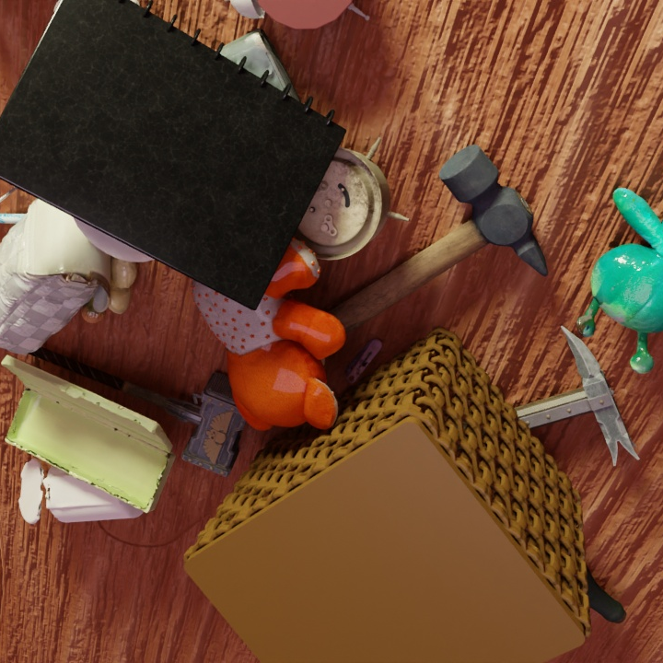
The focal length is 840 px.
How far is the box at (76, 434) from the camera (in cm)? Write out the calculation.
Opposite edges: (0, 363), (171, 448)
Real size ≈ 19.6 cm
Apparent size = √((171 − 0)² + (448 − 363)²) = 191 px
Distance from the camera = focal length × real size ÷ apparent size = 840 × 19.6 ÷ 191 = 86.2 cm
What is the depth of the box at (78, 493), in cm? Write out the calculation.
Opposite edges: (23, 465), (139, 516)
Real size ≈ 14.0 cm
Apparent size = √((139 − 23)² + (516 − 465)²) = 127 px
Distance from the camera = focal length × real size ÷ apparent size = 840 × 14.0 ÷ 127 = 92.6 cm
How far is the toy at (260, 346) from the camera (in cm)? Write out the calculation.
Opposite edges: (194, 284), (331, 426)
Real size ≈ 17.5 cm
Apparent size = √((331 − 194)² + (426 − 284)²) = 197 px
Distance from the camera = focal length × real size ÷ apparent size = 840 × 17.5 ÷ 197 = 74.6 cm
